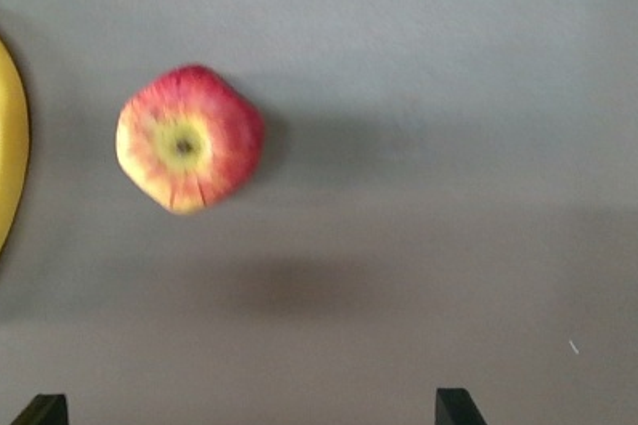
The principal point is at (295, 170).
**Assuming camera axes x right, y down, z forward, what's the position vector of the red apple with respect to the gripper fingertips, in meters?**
(-0.038, -0.078, 0.117)

